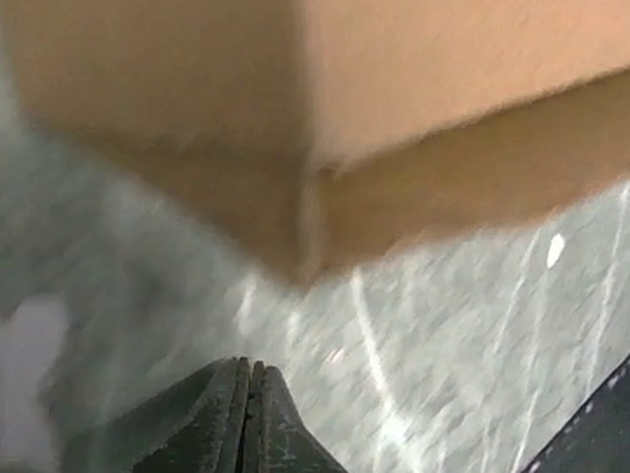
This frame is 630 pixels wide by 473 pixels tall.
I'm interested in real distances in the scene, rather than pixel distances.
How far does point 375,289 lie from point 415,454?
0.06 m

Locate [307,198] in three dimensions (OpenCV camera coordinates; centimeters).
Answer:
(-0.1, -0.4, 7.6)

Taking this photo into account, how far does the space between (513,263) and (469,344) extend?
0.03 meters

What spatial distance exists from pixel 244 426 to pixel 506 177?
5.2 centimetres

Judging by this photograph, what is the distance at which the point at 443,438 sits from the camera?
0.22m

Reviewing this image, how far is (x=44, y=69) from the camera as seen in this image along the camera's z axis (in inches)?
4.01

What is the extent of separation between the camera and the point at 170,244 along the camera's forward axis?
13.5 cm

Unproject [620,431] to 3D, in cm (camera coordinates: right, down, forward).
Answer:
(12.8, 8.2, 31.6)

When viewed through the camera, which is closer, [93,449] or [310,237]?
[310,237]

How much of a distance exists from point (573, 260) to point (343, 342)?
114 mm

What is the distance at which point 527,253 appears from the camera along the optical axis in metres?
0.23

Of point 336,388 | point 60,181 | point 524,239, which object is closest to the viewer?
point 60,181

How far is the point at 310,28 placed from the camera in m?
0.07

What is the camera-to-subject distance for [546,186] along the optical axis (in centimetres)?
11.3

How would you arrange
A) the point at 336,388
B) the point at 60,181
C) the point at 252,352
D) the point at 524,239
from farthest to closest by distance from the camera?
the point at 524,239
the point at 336,388
the point at 252,352
the point at 60,181

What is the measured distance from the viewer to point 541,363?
25.2 cm

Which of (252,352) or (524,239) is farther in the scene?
(524,239)

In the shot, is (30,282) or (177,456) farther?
(30,282)

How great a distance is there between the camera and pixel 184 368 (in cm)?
14.2

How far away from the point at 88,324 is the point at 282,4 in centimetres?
7.6

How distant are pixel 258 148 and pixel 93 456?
80 mm

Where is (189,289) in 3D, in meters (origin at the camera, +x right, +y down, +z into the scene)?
(-0.023, 0.010, 0.140)

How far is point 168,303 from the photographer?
5.38 inches
